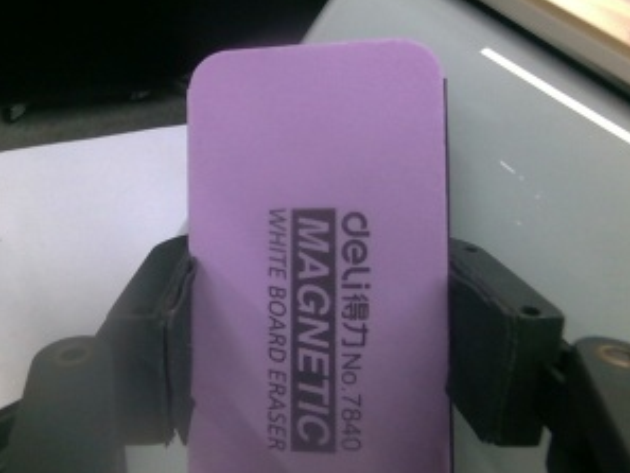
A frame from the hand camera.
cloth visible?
Nope.

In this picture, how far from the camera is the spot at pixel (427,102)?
87 millimeters.

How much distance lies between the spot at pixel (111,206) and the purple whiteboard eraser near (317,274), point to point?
351 millimeters.

